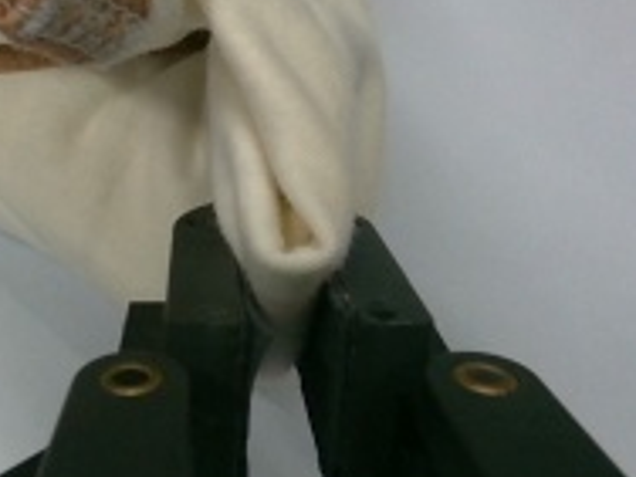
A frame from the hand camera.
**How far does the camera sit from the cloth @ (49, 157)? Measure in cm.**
12

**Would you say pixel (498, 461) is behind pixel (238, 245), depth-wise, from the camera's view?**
No

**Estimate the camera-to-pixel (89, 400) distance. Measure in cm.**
6

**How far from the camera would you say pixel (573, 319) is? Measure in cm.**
14

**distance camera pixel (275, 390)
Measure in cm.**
12

